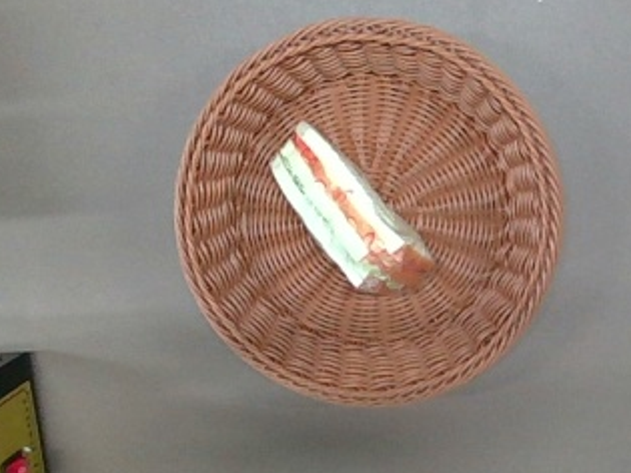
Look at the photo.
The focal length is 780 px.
### Looking at the basket, how wide is it, in cm?
About 29.0 centimeters.

### Estimate depth: the basket. I need it in cm.
About 64.0 centimeters.

